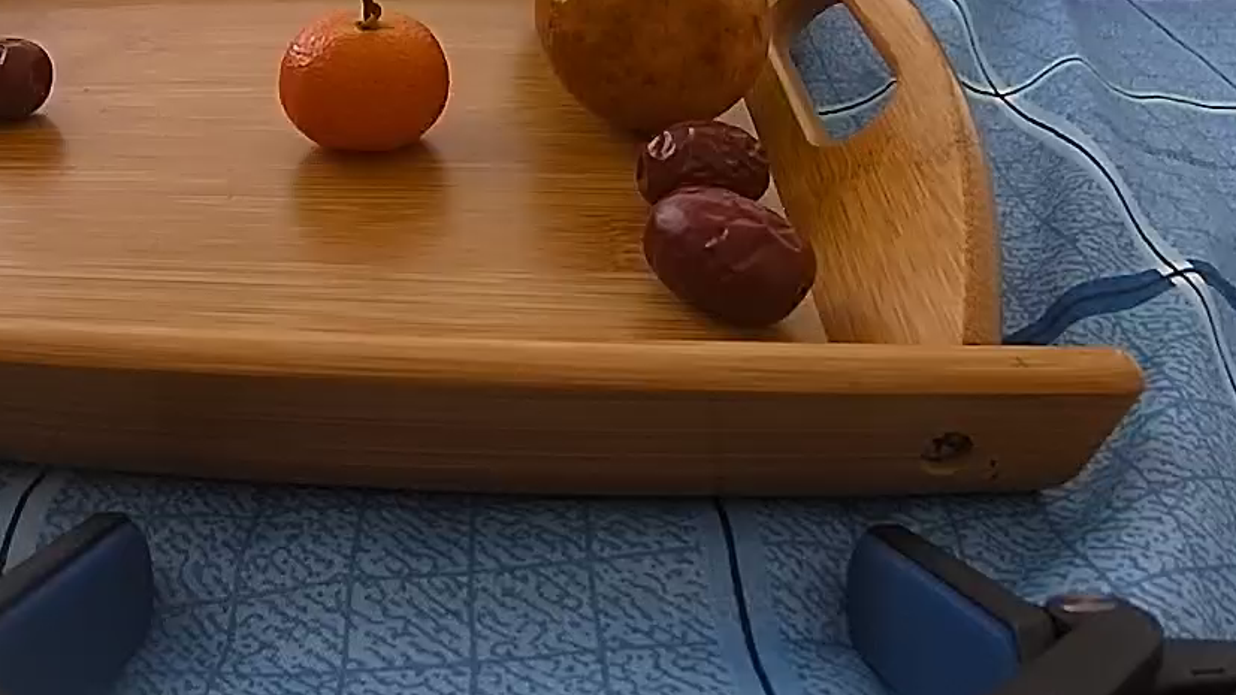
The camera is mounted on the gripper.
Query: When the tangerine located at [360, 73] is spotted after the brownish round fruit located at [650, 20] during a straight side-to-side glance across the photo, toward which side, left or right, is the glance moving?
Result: Left
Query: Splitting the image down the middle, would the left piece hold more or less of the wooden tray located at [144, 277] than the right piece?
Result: More
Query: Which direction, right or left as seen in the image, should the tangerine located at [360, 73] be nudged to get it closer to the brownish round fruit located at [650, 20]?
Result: Right
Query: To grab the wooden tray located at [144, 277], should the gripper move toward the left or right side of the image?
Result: Left
